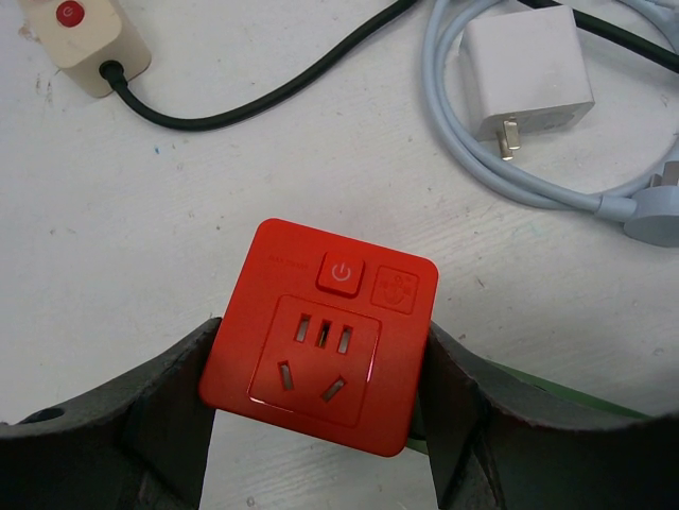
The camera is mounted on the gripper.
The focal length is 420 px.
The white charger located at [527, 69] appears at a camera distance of 20 cm.
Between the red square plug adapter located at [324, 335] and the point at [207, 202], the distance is 15 cm.
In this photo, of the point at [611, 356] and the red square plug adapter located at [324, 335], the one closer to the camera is the red square plug adapter located at [324, 335].
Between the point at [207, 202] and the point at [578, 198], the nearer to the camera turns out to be the point at [578, 198].
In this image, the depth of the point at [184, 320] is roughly 22 cm.
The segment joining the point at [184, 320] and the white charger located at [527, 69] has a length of 22 cm.
